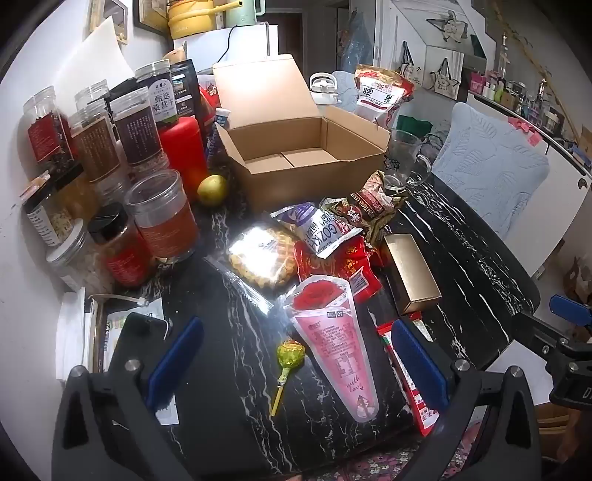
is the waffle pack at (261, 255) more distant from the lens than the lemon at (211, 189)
no

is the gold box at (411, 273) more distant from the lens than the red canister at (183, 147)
no

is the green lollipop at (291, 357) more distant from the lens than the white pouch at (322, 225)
no

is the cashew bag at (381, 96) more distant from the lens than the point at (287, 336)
yes

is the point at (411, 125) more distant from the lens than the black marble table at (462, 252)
yes

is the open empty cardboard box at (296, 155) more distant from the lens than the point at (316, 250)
yes

